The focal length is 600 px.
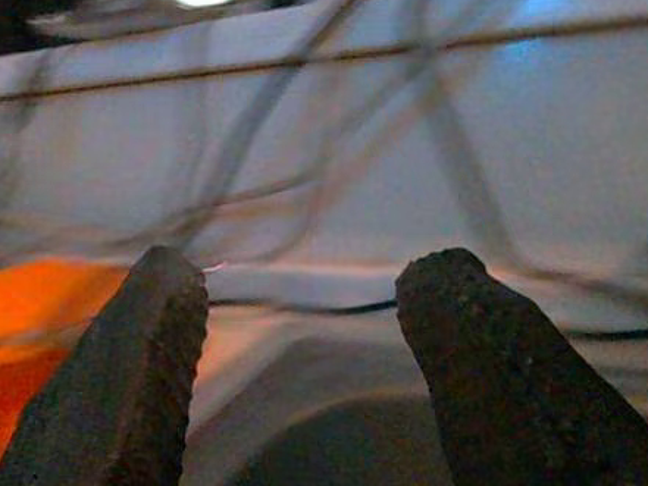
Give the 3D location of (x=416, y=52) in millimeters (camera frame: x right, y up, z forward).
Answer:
(59, 122, 380)

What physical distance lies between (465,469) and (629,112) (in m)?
0.329

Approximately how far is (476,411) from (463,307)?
14mm

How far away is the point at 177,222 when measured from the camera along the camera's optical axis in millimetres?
480

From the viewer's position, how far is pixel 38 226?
551 millimetres

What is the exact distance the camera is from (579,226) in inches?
14.83

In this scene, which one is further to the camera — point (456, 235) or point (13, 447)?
point (456, 235)

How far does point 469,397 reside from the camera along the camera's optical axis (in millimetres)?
82

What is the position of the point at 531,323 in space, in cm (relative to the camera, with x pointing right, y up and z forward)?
(2.7, -1.1, 8.1)

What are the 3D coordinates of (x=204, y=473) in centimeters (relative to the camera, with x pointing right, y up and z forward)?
(-5.6, -10.7, 27.6)

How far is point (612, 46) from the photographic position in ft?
1.153

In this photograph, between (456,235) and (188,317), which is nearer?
(188,317)

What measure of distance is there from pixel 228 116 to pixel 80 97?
0.157 metres

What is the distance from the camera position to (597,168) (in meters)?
0.366

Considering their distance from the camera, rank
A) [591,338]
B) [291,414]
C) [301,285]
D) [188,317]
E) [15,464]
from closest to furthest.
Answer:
1. [15,464]
2. [188,317]
3. [291,414]
4. [591,338]
5. [301,285]

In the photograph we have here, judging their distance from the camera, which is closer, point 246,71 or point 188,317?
point 188,317

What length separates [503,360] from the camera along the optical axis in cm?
7.4

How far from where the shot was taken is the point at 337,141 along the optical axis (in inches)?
16.33

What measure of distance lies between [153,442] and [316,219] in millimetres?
378

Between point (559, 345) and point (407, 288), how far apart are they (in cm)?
3.4

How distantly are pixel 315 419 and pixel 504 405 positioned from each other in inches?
10.62

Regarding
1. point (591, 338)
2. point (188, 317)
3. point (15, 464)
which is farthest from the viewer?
point (591, 338)

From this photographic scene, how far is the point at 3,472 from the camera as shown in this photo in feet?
0.196
